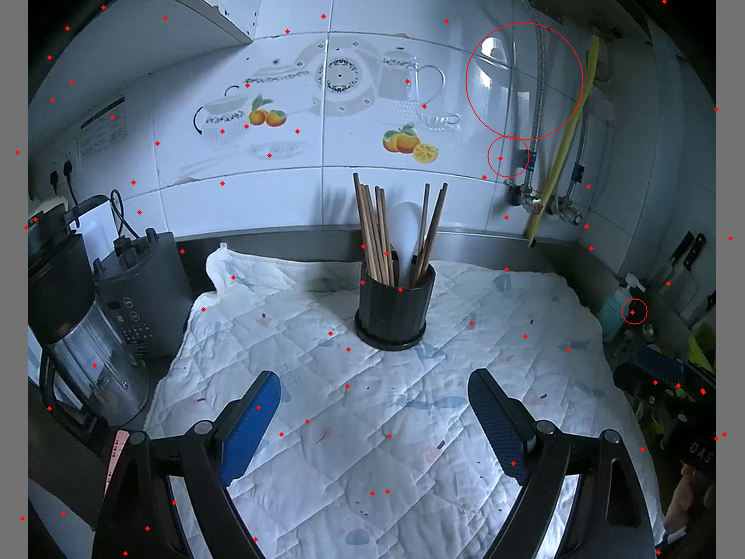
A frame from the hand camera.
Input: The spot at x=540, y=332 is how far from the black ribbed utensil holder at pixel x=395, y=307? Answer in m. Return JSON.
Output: {"value_m": 0.310}
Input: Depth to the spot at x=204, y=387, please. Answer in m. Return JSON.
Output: {"value_m": 0.297}
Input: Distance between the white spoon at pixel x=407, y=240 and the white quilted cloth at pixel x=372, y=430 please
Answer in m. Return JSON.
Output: {"value_m": 0.271}
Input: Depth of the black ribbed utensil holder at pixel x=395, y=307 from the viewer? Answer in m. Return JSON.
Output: {"value_m": 0.346}
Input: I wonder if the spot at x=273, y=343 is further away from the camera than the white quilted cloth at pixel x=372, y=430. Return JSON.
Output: {"value": true}
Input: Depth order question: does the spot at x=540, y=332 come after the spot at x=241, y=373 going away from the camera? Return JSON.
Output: {"value": true}
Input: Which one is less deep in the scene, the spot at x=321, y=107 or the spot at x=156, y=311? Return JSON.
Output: {"value": "spot at x=156, y=311"}
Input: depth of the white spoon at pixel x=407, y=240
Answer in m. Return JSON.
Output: {"value_m": 0.395}
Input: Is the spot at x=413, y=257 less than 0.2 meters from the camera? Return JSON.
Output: {"value": false}
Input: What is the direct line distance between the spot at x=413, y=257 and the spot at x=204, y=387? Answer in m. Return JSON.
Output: {"value_m": 0.361}
